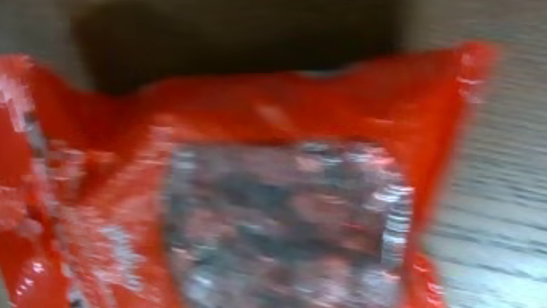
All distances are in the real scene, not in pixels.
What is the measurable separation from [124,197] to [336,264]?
0.197 feet

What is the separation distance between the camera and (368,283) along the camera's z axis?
0.137m

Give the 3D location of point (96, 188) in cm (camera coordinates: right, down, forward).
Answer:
(-4.9, 1.0, 14.1)

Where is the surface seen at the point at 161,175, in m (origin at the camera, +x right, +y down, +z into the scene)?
(-0.030, 0.006, 0.136)

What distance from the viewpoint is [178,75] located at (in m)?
0.173

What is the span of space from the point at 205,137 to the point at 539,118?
4.24 inches

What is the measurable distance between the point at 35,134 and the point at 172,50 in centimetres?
5.1

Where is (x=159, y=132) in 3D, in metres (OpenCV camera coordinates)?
(-0.029, -0.005, 0.134)

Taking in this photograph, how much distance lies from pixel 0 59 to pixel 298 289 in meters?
0.102

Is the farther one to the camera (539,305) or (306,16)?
(539,305)

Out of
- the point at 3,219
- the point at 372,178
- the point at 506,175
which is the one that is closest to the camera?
the point at 372,178

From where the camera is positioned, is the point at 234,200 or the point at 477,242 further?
the point at 477,242

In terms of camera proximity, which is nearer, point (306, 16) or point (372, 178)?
point (372, 178)

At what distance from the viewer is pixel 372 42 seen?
16.3cm

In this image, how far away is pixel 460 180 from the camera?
0.578 ft

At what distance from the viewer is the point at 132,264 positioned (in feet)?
0.482

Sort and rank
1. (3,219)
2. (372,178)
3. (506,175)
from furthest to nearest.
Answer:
(506,175), (3,219), (372,178)

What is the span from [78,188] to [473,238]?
0.134m

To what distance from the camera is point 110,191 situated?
140 millimetres

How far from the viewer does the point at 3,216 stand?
0.495 feet

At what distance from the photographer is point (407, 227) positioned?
5.27 inches

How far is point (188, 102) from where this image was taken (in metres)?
0.136

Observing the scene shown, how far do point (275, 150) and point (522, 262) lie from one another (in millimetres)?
113
